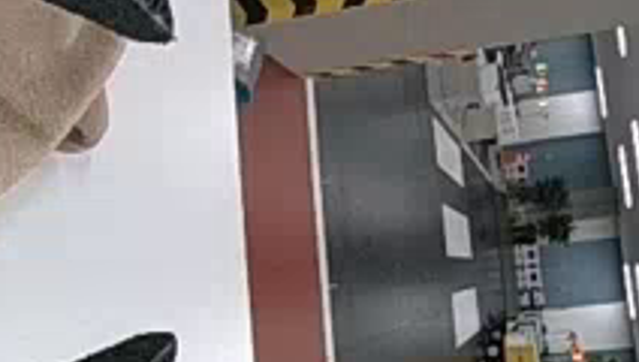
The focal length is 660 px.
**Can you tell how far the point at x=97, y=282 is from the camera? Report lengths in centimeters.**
44.5 centimeters

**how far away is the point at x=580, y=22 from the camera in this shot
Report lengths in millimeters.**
2615 millimeters

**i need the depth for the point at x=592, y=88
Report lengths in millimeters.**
12006 millimeters

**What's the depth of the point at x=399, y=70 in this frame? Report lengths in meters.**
5.596 meters

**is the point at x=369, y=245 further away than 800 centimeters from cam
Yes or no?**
No

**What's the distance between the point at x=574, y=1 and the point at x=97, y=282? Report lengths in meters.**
2.388 meters

